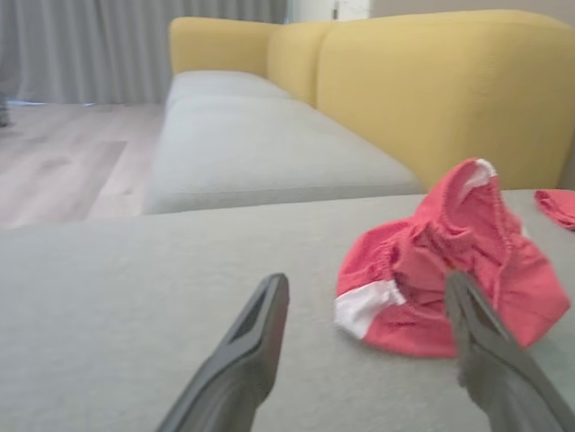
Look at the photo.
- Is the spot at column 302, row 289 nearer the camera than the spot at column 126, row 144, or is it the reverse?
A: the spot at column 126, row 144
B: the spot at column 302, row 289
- B
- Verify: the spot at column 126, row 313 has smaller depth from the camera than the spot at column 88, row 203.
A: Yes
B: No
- A
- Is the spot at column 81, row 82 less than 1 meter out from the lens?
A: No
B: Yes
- A
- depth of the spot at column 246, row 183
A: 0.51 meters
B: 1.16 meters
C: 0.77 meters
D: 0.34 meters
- C
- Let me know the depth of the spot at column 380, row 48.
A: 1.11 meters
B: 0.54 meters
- A
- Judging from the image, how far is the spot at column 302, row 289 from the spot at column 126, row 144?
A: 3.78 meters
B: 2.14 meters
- B
